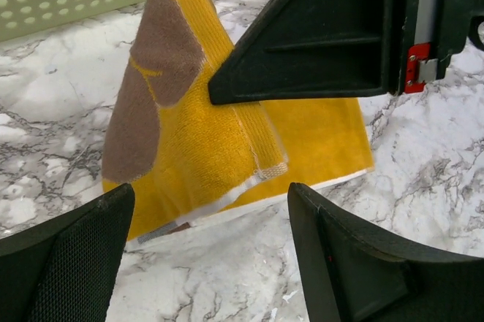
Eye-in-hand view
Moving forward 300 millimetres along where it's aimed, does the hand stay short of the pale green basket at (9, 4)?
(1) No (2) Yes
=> (1) No
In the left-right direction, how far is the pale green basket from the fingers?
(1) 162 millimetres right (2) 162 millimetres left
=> (2) 162 millimetres left
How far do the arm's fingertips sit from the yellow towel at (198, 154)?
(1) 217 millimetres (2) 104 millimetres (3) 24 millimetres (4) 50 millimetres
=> (3) 24 millimetres
